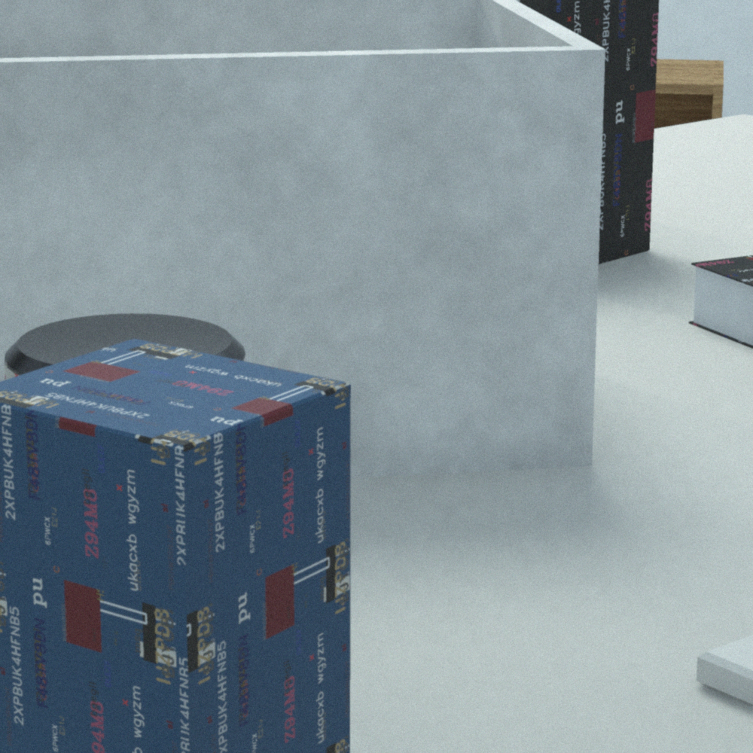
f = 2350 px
(1) Okay, the spot at pixel (115, 626) versus the spot at pixel (141, 242): which one's closer to the camera? Tell me briefly.
Solution: The spot at pixel (115, 626) sits closer.
(2) What distance is the spot at pixel (573, 4) from the camera at? Tell me briefly.
Solution: Maybe 123 cm.
(3) Depth reading at the spot at pixel (699, 516)? Tell me briefly.
Solution: It's roughly 90 cm from the lens.
(4) Straight-line distance, the spot at pixel (639, 176) to the spot at pixel (141, 242)? Tell me briefly.
Solution: My estimate is 48 cm.
